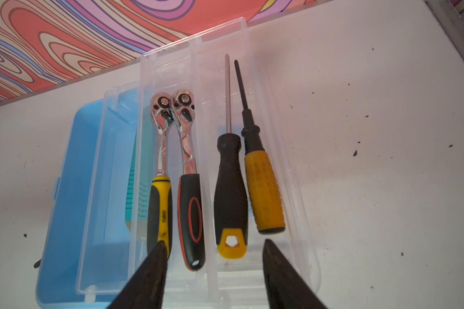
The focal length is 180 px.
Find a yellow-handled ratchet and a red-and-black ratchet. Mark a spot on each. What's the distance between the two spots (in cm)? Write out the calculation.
Yellow-handled ratchet: at (158, 204), depth ≈ 15.1 cm
Red-and-black ratchet: at (191, 218), depth ≈ 14.0 cm
Difference in the image plane ≈ 2.9 cm
Depth difference = 15.1 − 14.0 = 1.1 cm
Total distance = √(difference in the image plane² + depth difference²) = √(2.9² + 1.1²) = 3.1 cm
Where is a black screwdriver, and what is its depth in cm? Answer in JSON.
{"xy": [230, 195], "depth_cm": 13.1}
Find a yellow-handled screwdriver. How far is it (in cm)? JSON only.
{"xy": [263, 190], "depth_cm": 12.7}
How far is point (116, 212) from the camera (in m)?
0.308
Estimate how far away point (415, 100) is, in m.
0.228
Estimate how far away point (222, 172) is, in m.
0.143
